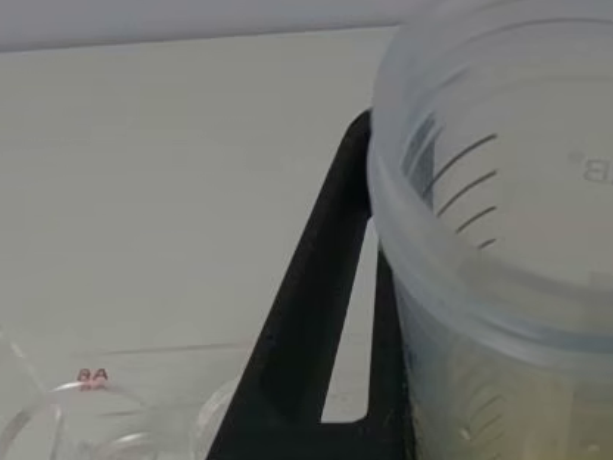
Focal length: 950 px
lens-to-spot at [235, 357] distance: 29.3 centimetres
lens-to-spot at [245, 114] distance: 35.5 centimetres
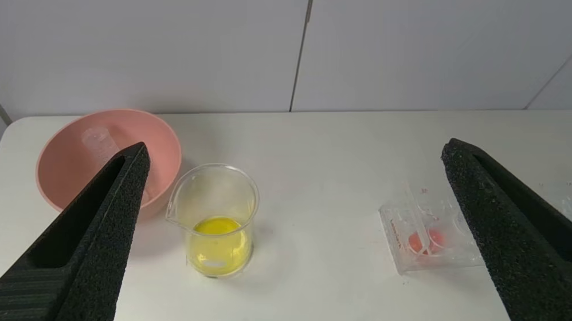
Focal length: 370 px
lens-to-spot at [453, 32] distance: 48.0 centimetres
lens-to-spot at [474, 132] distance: 58.9 centimetres
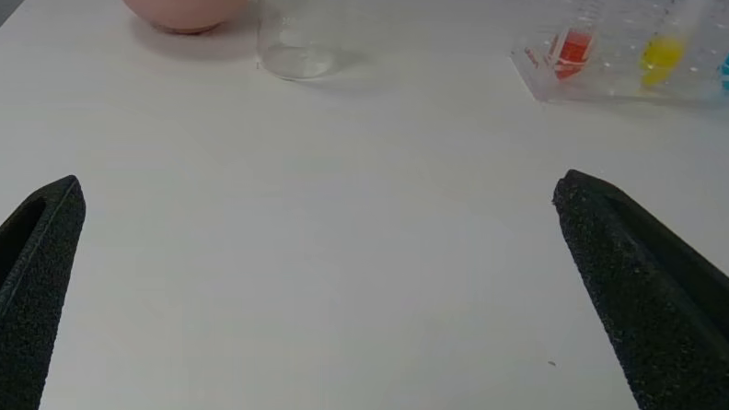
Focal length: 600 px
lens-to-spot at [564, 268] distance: 37.6 centimetres
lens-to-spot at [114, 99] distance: 45.0 centimetres
